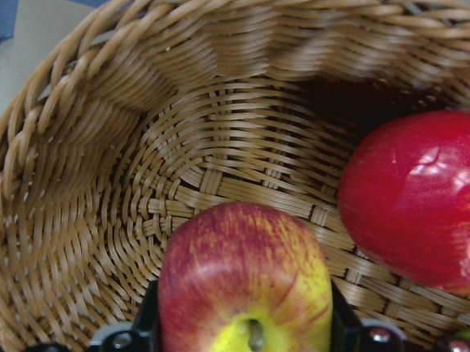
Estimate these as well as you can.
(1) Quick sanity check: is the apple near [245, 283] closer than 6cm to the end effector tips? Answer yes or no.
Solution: Yes
